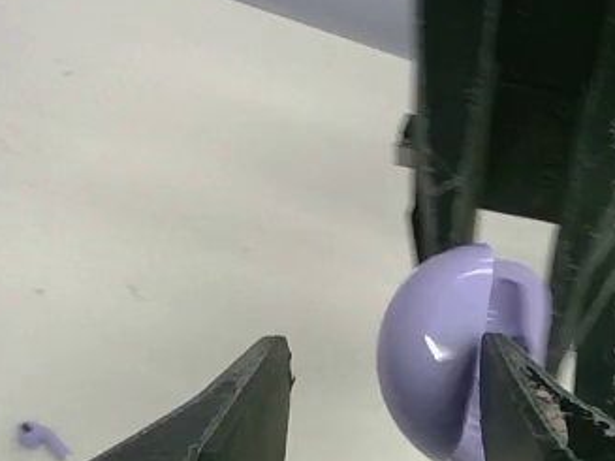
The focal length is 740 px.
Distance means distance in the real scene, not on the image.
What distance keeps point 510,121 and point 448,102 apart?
0.03 meters

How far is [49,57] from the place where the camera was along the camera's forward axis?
64.9 centimetres

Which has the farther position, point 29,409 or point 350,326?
point 350,326

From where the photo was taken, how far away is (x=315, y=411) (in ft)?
1.52

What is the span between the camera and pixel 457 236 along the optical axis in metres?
0.18

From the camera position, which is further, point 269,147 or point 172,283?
point 269,147

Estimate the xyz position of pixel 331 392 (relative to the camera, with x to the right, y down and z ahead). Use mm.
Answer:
(16, 104, 473)

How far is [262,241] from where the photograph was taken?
0.55m

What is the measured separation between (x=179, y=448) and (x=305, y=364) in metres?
0.40

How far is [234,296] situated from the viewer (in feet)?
1.68

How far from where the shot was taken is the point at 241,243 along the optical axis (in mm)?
544

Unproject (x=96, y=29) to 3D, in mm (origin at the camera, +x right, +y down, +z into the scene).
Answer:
(-187, -180, 687)

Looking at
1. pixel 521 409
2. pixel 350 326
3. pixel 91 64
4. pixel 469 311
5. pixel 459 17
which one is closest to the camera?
pixel 521 409

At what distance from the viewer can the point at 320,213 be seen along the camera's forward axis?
0.58 metres

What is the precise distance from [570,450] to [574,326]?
10.0 centimetres

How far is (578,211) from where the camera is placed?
0.17 m

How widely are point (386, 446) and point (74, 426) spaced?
0.18m

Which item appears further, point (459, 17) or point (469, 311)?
point (459, 17)

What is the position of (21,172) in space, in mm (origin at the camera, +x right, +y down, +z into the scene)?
(-206, -42, 559)

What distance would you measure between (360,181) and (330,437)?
0.23 meters

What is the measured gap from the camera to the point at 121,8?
0.71 metres

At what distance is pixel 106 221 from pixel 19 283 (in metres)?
0.07

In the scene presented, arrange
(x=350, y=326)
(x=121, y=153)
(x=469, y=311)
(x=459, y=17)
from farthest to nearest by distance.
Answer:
(x=121, y=153) → (x=350, y=326) → (x=459, y=17) → (x=469, y=311)
